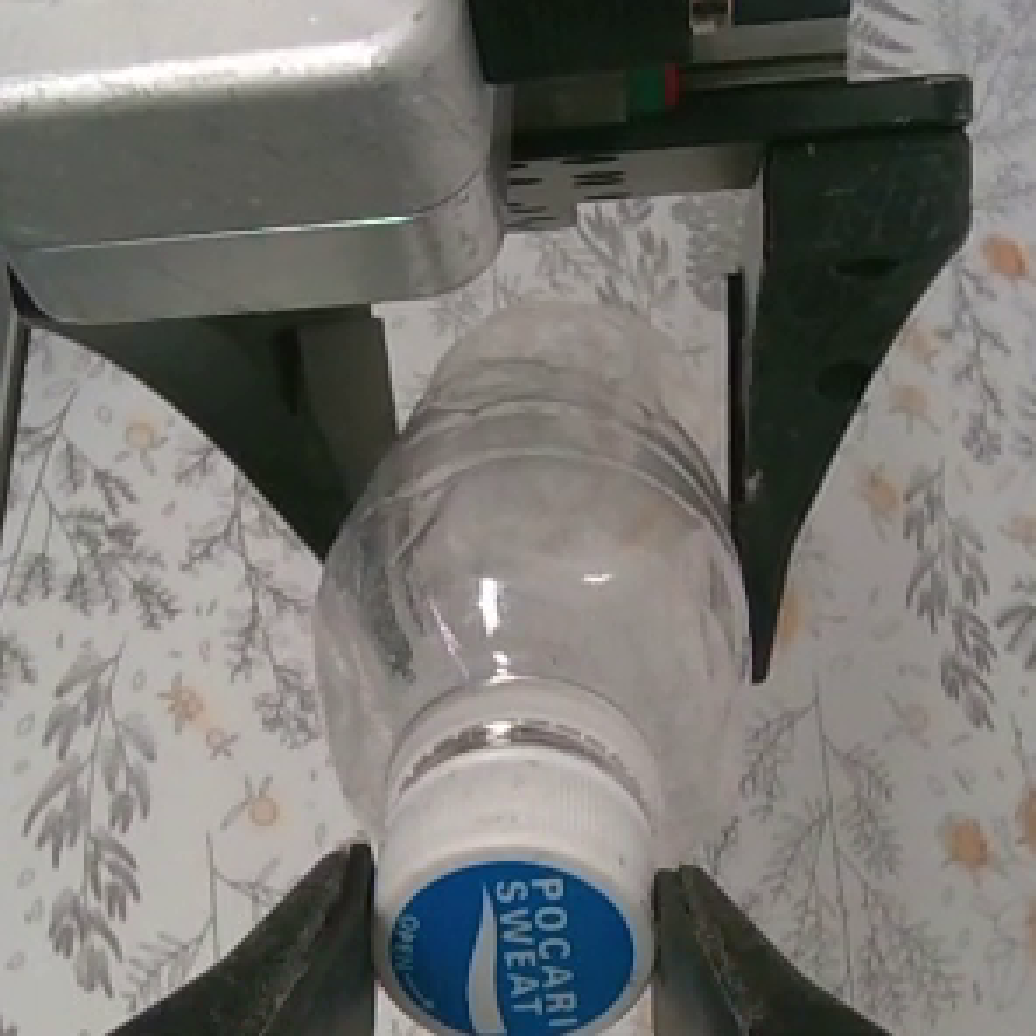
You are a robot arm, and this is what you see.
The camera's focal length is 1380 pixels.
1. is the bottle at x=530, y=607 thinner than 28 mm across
no
